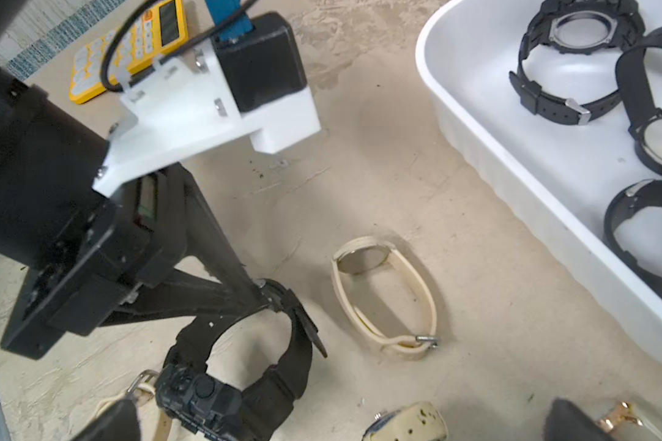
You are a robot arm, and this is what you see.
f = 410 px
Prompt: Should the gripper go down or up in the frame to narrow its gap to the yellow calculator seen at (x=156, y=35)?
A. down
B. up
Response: B.

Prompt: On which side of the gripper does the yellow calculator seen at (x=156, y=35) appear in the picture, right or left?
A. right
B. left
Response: B.

